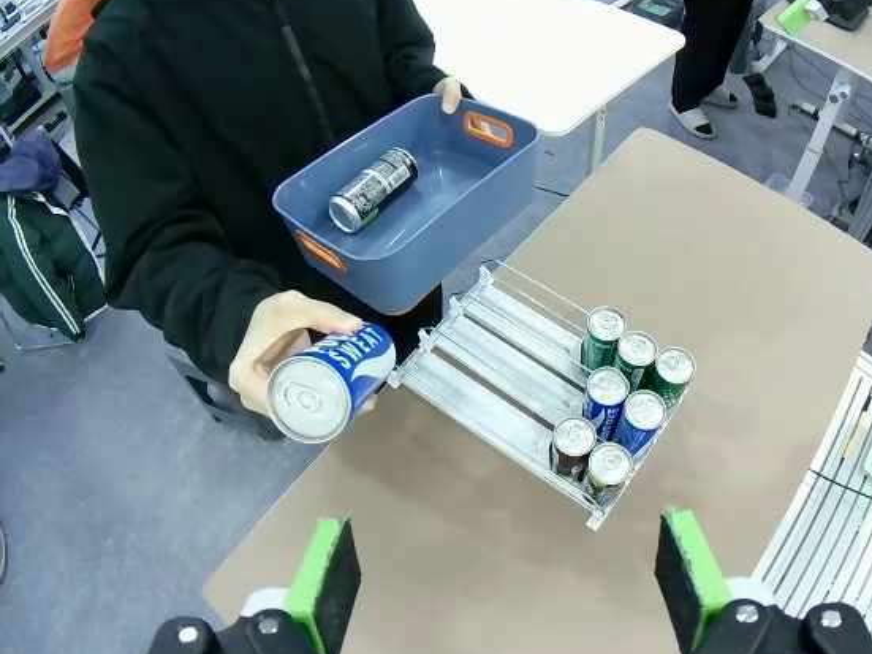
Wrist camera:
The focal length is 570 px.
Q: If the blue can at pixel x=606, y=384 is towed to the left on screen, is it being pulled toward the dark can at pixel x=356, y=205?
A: Yes
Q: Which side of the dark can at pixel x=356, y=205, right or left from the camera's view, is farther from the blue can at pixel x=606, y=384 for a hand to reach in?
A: Left
